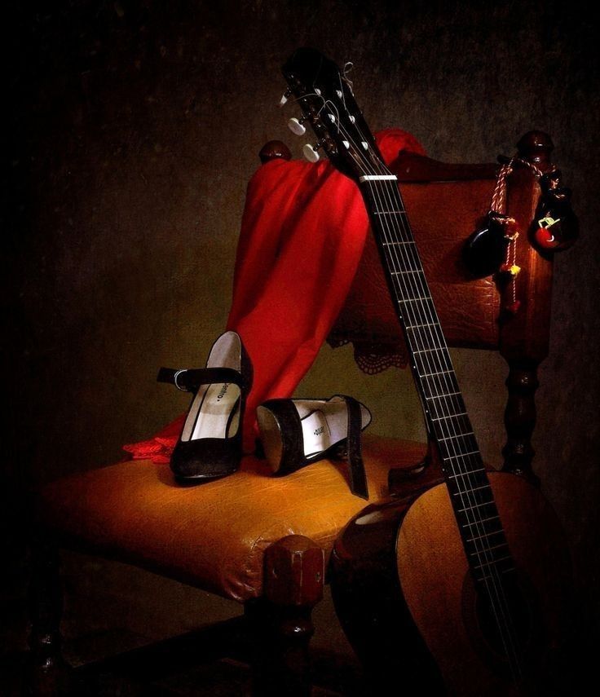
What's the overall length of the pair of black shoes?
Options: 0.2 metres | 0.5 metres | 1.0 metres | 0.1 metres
0.2 metres
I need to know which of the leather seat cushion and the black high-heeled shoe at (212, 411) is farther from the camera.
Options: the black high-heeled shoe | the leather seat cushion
the black high-heeled shoe
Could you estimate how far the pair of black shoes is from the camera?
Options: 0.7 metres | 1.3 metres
1.3 metres
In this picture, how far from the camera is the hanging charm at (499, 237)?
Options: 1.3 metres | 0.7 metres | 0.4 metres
1.3 metres
